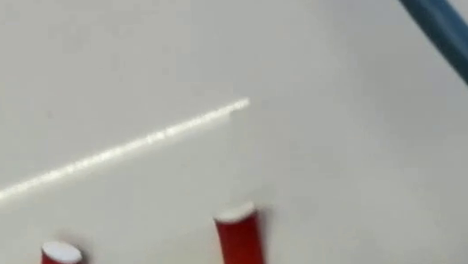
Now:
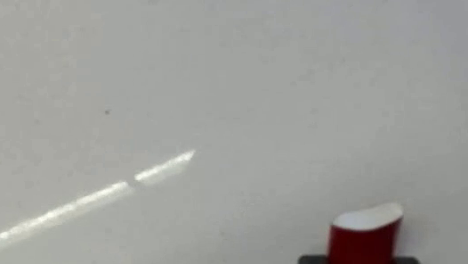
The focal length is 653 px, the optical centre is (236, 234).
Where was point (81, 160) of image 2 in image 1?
[34, 147]
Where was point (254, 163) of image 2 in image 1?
[147, 157]
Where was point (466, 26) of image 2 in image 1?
[290, 74]
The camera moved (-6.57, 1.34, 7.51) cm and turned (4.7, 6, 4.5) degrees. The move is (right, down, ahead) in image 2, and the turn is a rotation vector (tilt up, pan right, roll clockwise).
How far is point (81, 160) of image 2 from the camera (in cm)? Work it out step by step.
Same point in image 1: (34, 147)
Lens distortion: small
Without the rotation = (34, 147) rotated by (-4.7, -6, -4.5) degrees = (-46, 218)
Disparity in x = -46 - 81 = -127 px
Pixels from centre = -46 - 236 = -282 px
Depth = (focal length * move right - pixels from centre * move ahead) / disparity = (653 * (-6.57) - (-282) * 7.51) / (-127) = (-4290.21 - (-2117.82)) / (-127) = -2172.39 / (-127) = 17.1 cm
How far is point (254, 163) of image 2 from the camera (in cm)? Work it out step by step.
Same point in image 1: (147, 157)
Lens distortion: small
Without the rotation = (147, 157) rotated by (-4.7, -6, -4.5) degrees = (73, 220)
Disparity in x = 73 - 254 = -181 px
Pixels from centre = 73 - 236 = -163 px
Depth = (focal length * move right - pixels from centre * move ahead) / disparity = (653 * (-6.57) - (-163) * 7.51) / (-181) = (-4290.21 - (-1224.13)) / (-181) = -3066.08 / (-181) = 16.9 cm
